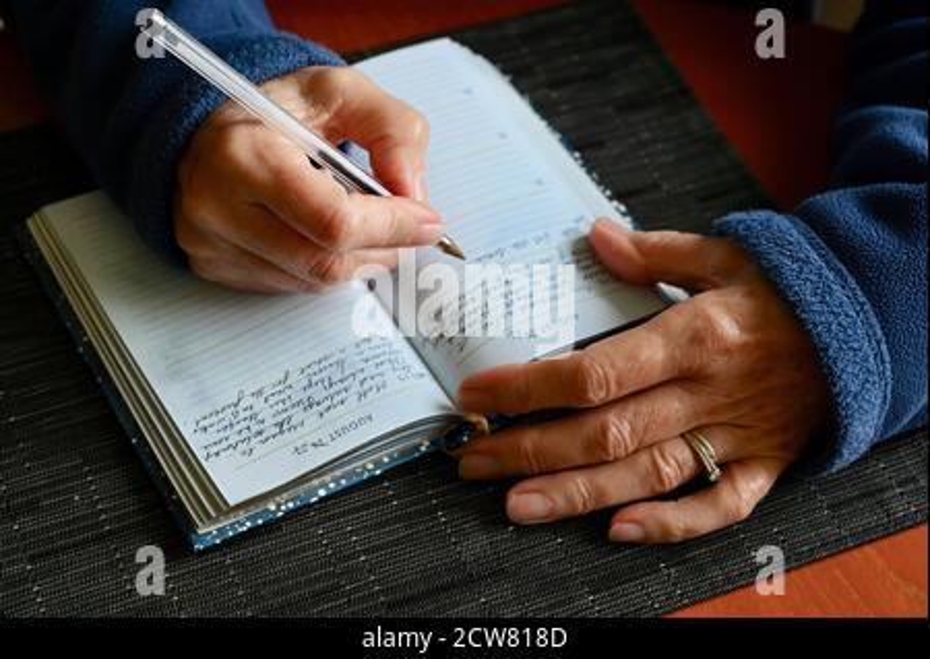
Query: Please, the length of the ballpoint pen?
A: 31.1cm B: 15.6cm C: 62.0cm
Result: B
Query: width of the ballpoint pen? In cm, please.
Result: 0.7cm
Query: How far away from the viewer does the open notebook sit?
A: 81.2cm B: 162.9cm
Result: A
Query: How far off is the open notebook seen at (300, 356) from the jacket cuff seen at (825, 327)?
A: 21.2cm B: 43.5cm C: 5.1cm D: 10.4cm
Result: A
